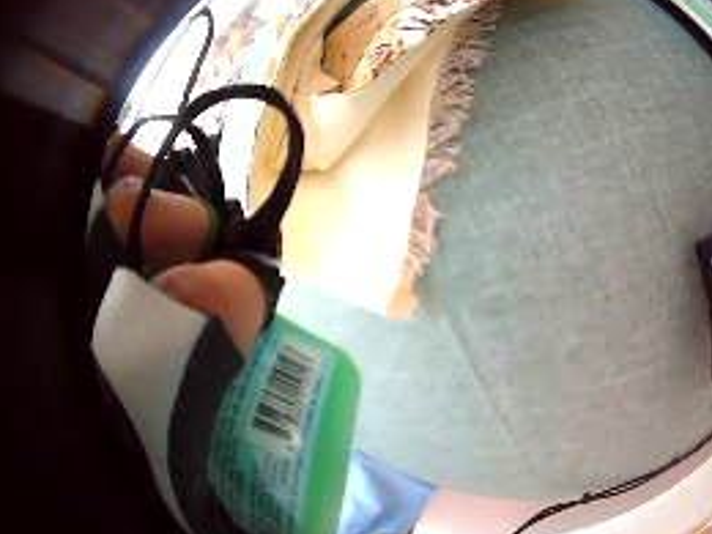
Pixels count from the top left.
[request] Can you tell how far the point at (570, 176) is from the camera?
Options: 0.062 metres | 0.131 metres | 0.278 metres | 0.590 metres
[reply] 0.062 metres
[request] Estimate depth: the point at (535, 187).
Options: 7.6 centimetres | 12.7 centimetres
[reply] 7.6 centimetres
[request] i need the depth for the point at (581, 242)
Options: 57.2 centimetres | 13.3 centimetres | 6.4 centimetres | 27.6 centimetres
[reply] 6.4 centimetres
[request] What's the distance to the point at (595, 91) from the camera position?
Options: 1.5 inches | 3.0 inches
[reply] 1.5 inches
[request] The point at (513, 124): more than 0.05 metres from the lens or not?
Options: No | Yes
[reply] Yes
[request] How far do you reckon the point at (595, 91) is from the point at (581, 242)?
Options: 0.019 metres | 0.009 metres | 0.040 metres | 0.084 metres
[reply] 0.084 metres
